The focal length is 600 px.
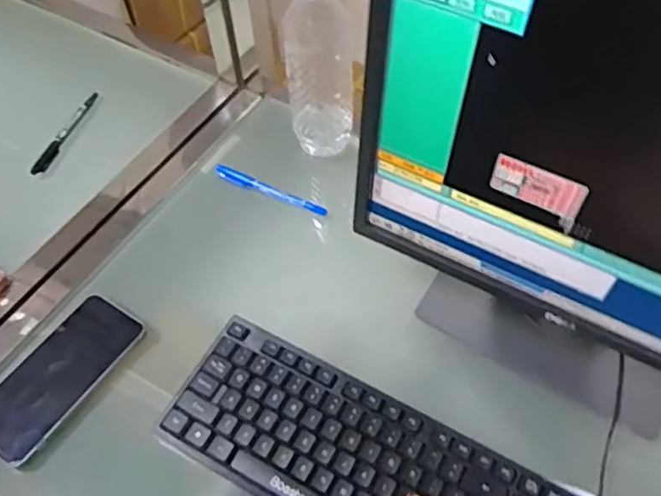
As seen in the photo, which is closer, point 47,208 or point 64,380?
point 64,380

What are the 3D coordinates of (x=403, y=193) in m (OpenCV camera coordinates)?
(0.062, -0.046, 0.505)

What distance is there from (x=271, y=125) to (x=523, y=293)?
1.299ft

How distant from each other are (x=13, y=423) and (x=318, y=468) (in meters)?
0.272

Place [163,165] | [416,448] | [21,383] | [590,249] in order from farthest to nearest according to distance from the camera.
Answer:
[163,165], [21,383], [416,448], [590,249]

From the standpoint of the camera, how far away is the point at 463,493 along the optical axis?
1.569 ft

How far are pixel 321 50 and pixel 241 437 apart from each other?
38.5cm

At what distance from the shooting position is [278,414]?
0.525 meters

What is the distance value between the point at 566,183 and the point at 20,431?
495 millimetres

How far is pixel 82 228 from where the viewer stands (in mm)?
668

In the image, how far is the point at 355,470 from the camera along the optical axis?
1.629 feet

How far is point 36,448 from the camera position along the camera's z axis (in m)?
0.531

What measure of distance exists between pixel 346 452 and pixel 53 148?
502mm

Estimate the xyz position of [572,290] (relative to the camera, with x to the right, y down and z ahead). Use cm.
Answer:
(19.3, 3.3, 46.8)

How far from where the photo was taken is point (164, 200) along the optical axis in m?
0.693

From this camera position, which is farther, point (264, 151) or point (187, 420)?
point (264, 151)

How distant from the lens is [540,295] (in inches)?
19.50

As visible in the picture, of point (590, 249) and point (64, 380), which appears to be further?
point (64, 380)

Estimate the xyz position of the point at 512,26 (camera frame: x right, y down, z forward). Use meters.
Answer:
(0.107, -0.130, 0.346)

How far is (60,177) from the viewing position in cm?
86.5

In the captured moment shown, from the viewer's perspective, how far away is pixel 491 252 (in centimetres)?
49.2

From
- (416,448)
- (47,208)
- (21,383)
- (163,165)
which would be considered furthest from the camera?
(47,208)

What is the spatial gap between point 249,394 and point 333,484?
107 millimetres
